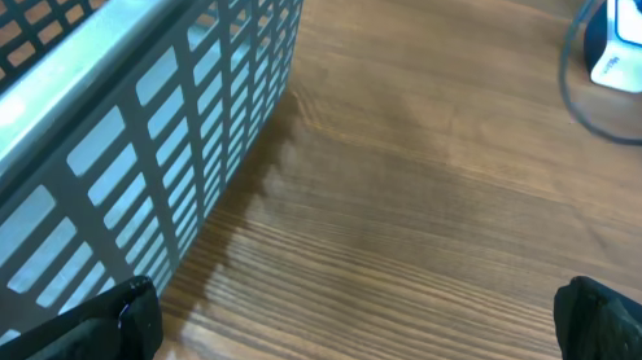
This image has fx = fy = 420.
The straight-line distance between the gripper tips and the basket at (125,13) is 0.12 m.
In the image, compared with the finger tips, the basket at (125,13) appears higher.
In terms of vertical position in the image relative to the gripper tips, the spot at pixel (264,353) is further down.
